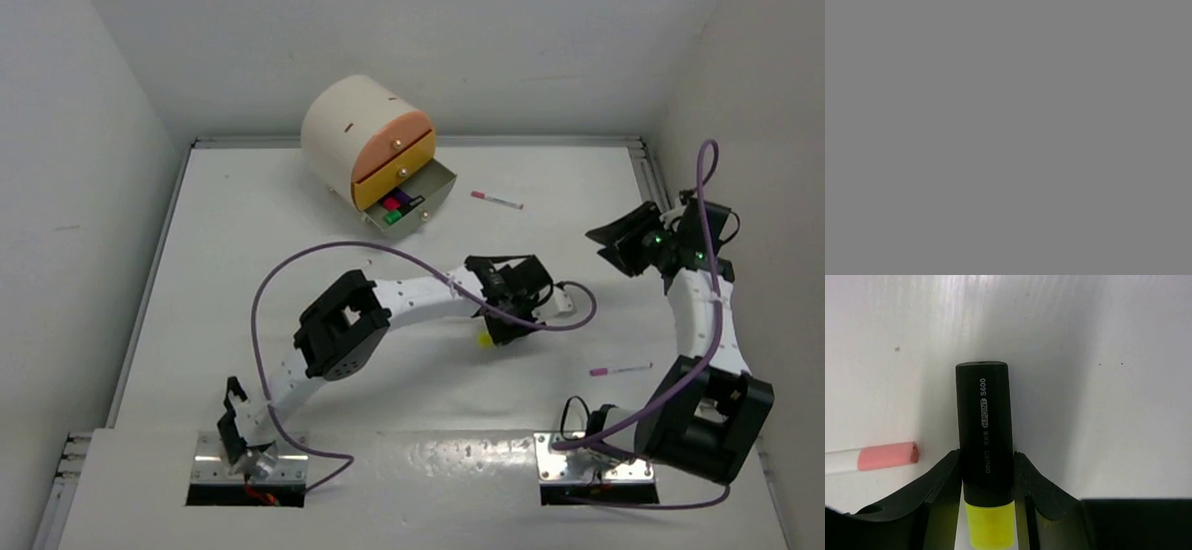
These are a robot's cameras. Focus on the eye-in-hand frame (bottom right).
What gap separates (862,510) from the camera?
70mm

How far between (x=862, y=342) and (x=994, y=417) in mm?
72

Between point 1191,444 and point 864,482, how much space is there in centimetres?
18.6

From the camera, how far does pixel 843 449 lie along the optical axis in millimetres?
149

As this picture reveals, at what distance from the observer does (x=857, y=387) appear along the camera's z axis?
5.36 inches

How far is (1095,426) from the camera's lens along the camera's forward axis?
148 millimetres

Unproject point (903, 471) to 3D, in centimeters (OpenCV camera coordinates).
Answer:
(-6.1, 3.4, 15.5)

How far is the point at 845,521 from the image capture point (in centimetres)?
3.9

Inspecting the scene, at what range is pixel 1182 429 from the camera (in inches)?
5.89

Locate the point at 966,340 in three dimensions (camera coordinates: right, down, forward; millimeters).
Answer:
(-20, -33, 130)

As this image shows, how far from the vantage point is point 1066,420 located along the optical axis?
0.146 m

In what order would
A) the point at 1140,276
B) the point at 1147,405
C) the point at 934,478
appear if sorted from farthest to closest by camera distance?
the point at 1147,405, the point at 1140,276, the point at 934,478

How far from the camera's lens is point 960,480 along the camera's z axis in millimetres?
129

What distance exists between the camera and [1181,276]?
0.122m

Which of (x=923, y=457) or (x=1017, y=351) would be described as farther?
(x=923, y=457)

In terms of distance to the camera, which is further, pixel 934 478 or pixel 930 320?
pixel 930 320

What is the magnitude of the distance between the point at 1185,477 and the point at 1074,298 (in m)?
0.121

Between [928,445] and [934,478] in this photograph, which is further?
[928,445]

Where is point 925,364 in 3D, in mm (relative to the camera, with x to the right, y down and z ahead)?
(-40, -23, 133)

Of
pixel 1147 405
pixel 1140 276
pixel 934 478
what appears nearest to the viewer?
pixel 934 478

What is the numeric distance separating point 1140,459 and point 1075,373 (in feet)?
0.209

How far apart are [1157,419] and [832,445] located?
176 mm

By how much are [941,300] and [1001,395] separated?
50 millimetres
